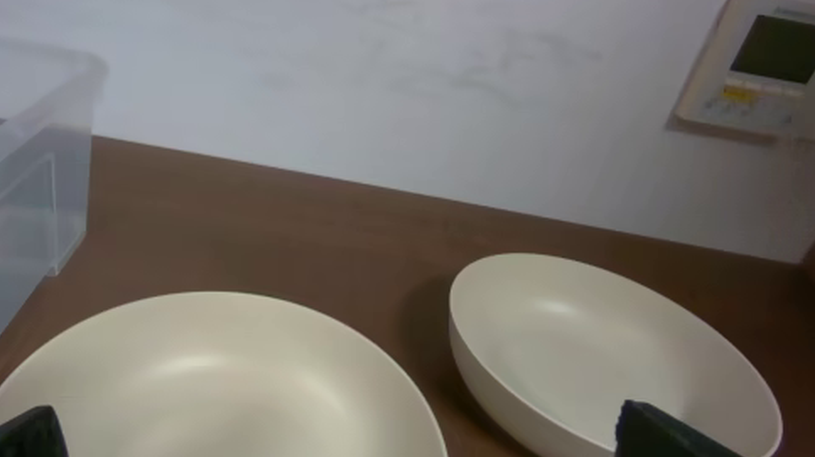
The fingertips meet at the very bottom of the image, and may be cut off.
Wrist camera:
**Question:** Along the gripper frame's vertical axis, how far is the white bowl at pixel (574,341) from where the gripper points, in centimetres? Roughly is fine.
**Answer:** 18 centimetres down

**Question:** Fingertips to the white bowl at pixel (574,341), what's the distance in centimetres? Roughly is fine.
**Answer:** 39 centimetres

